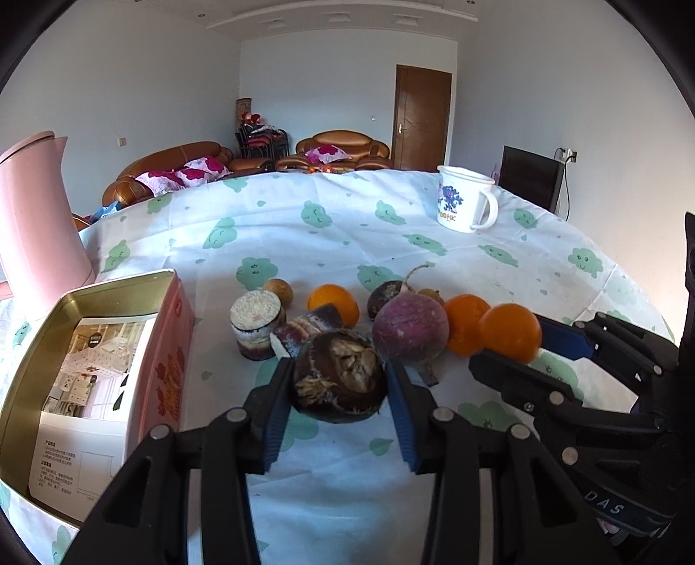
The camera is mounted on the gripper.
I need the actual distance from the spot at pixel <500, 296> to the spot at pixel <430, 157>, not the on-screen one.
Answer: Roughly 4.359 m.
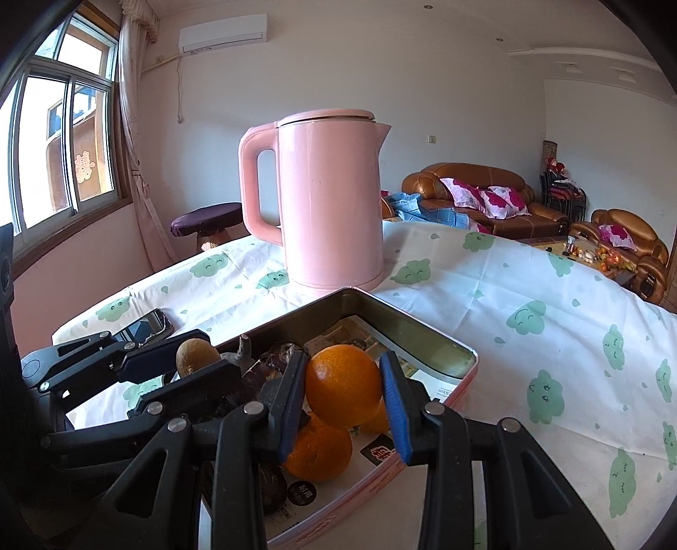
I need the actual distance from the spot at pixel <198, 410> to the spot at pixel <491, 213>, not the on-screen one.
Answer: Roughly 2.620 m.
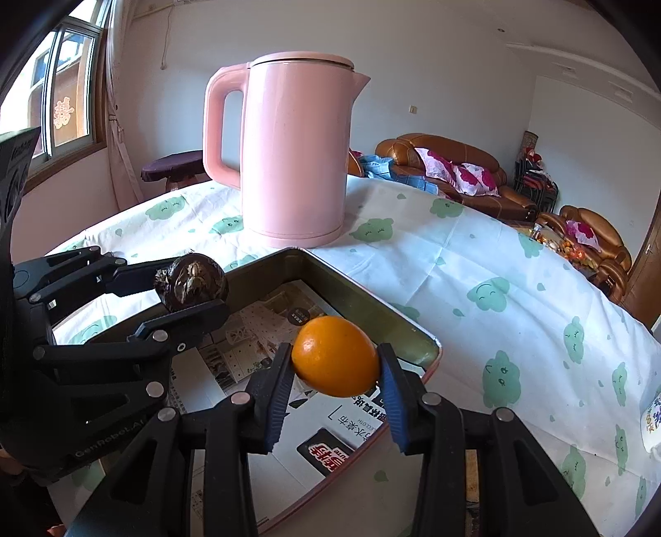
I need the actual distance from the spot at pixel <308, 180> to the spot at pixel <318, 165>, not the on-screen one.
Answer: Roughly 0.020 m.
